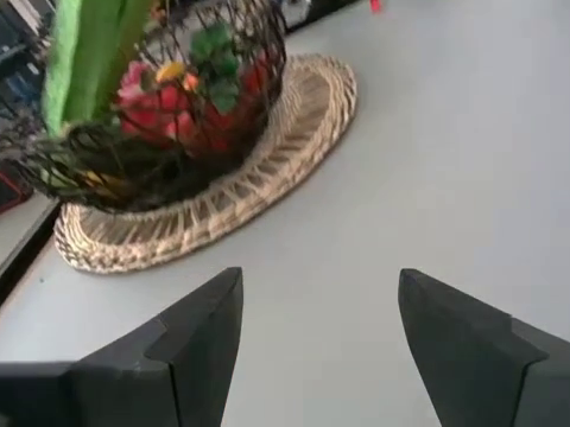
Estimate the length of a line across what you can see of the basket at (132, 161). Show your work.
True size ≈ 25.2 cm
Opposite edges: (56, 197), (283, 23)
Apparent size = √((283 − 56)² + (197 − 23)²) = 286 px
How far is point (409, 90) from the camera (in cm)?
35.1
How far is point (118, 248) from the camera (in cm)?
34.6
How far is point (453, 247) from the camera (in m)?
0.21
